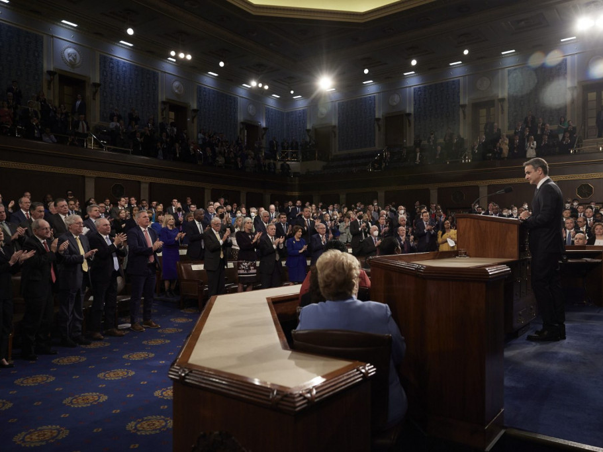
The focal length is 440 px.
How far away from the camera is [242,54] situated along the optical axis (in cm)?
1593

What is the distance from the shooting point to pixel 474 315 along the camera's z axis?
6.31ft

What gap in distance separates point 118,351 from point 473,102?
1563 cm

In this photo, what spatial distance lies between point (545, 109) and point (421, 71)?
479cm

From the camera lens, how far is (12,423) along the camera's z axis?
272cm

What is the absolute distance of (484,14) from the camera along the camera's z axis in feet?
41.9

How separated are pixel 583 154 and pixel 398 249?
393 inches

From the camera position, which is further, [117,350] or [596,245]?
[596,245]

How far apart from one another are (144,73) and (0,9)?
4.34 meters

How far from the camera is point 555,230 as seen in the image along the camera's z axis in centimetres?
372

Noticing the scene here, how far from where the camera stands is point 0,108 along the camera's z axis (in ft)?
35.1

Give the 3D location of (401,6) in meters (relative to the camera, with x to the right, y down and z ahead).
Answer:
(2.84, -6.23, 12.41)

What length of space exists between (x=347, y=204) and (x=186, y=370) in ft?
50.2

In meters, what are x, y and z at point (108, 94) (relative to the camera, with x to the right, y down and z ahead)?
(-6.23, -4.27, 14.28)

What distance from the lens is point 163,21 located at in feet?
43.4

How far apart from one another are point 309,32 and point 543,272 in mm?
12538

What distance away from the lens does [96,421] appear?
8.99ft

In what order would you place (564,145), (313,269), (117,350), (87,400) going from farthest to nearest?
(564,145) → (117,350) → (87,400) → (313,269)

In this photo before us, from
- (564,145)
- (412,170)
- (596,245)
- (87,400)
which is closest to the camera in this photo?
(87,400)

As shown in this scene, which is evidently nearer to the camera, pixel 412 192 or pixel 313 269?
pixel 313 269

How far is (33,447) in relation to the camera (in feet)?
7.93

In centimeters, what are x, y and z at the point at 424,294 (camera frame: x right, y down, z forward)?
(59, 33, 210)

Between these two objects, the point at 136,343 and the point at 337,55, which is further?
the point at 337,55
